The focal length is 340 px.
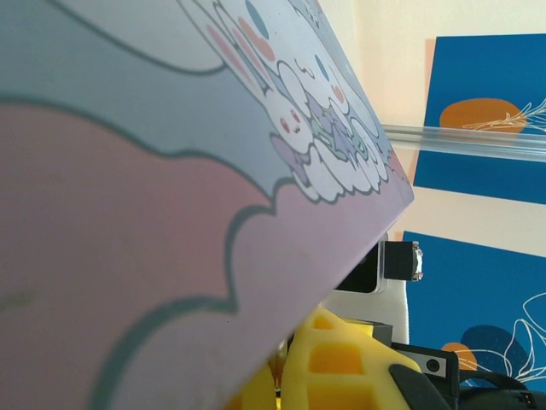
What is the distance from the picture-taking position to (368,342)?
0.072 meters

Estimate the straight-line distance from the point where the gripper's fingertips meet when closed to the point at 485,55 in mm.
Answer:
661

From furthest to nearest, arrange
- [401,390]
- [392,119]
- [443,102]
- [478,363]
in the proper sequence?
[392,119] → [443,102] → [478,363] → [401,390]

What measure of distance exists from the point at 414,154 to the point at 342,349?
810mm

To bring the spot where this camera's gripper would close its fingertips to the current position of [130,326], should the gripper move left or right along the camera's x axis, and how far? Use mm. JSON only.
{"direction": "left", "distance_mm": 21}

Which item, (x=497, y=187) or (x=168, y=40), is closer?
(x=168, y=40)

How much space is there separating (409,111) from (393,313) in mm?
655

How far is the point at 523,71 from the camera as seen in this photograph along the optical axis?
57.2cm

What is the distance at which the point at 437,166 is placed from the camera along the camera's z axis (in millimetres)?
772

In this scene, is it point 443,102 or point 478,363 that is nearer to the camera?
point 478,363

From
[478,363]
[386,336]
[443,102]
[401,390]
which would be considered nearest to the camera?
[401,390]

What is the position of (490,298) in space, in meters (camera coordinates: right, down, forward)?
(0.414, 0.179, 0.633)

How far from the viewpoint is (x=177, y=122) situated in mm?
63

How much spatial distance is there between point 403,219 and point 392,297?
0.587m

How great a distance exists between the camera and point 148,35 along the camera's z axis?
0.216 ft

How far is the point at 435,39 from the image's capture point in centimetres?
56.7

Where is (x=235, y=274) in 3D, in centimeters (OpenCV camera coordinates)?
(-0.7, 1.3, 6.2)

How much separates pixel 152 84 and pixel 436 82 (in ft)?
2.337

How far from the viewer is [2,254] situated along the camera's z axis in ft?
0.123

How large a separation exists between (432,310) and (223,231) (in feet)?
2.304

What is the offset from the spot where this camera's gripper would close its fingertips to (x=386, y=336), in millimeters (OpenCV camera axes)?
(48, 23, 53)

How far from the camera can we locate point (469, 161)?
29.62 inches

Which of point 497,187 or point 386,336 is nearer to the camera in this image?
point 386,336

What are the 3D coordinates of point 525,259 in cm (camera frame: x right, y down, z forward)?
(48.7, 10.6, 64.2)

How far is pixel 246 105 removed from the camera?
3.32 inches

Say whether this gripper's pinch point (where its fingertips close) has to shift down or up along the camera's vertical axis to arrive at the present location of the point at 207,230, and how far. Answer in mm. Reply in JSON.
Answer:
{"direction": "up", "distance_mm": 30}
